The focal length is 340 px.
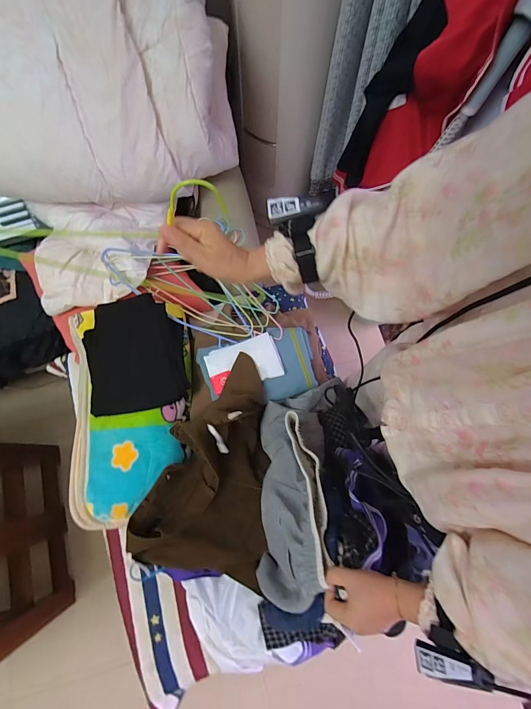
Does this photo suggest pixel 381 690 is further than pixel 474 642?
Yes

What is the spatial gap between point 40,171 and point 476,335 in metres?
0.954

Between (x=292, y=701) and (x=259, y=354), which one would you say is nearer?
(x=259, y=354)

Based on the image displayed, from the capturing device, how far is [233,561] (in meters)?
0.770

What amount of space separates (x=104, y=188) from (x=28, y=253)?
42.7 centimetres

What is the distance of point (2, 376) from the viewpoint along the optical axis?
1113 millimetres

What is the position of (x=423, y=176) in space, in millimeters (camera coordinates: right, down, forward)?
(163, -184, 349)

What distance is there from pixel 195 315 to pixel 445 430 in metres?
0.708

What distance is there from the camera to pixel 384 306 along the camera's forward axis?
1.355ft

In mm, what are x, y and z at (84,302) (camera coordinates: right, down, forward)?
(-488, -139, 911)

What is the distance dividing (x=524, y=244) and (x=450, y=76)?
0.647m

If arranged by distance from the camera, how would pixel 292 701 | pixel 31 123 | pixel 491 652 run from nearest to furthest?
pixel 491 652 < pixel 31 123 < pixel 292 701

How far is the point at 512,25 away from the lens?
0.510 m

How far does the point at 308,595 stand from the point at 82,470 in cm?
56.7

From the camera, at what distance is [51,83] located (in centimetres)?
71.5

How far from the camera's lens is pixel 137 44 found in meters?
0.734

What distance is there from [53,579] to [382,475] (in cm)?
129.3

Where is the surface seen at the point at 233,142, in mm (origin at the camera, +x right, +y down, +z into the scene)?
(-87, -571, 905)

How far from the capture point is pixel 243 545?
779 millimetres

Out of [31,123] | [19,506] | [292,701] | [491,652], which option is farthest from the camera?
[292,701]

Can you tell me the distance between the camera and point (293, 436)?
0.688 metres

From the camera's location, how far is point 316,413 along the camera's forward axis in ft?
2.820

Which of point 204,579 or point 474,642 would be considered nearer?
point 474,642
